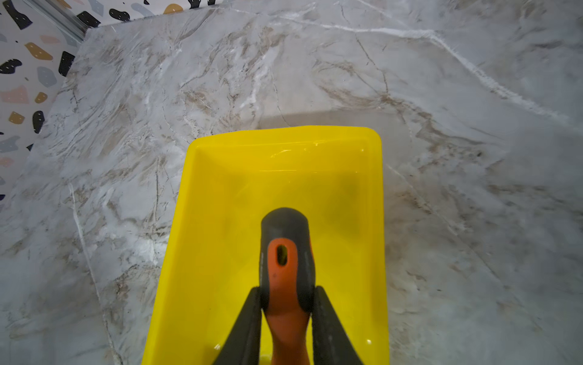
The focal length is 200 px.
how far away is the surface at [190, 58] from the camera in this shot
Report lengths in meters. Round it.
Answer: 0.36 meters.
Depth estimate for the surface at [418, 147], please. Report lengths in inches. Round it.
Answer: 9 inches.
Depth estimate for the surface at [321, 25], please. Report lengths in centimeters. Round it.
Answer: 31 centimeters.
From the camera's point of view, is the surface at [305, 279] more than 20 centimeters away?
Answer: No.
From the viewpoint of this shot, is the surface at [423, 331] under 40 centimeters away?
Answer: Yes.
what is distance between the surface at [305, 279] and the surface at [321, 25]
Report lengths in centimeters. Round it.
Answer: 34 centimeters.
